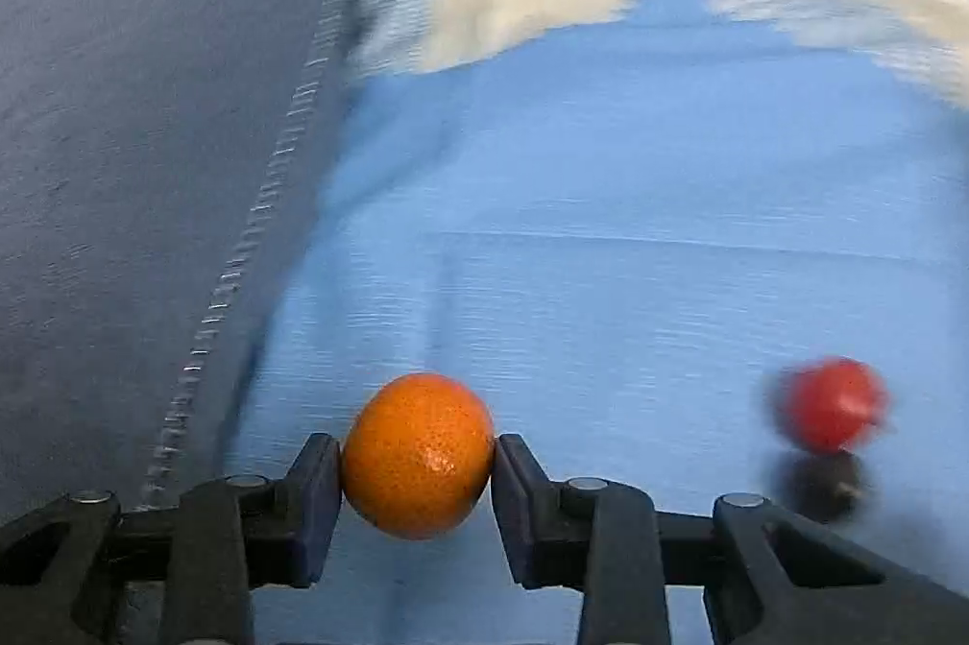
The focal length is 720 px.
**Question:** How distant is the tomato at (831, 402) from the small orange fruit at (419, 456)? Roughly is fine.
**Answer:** 15 centimetres

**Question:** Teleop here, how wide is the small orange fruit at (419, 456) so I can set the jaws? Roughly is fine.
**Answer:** 3 centimetres

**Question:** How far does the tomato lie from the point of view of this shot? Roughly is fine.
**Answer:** 20 centimetres

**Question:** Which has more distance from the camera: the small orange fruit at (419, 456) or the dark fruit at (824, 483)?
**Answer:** The dark fruit

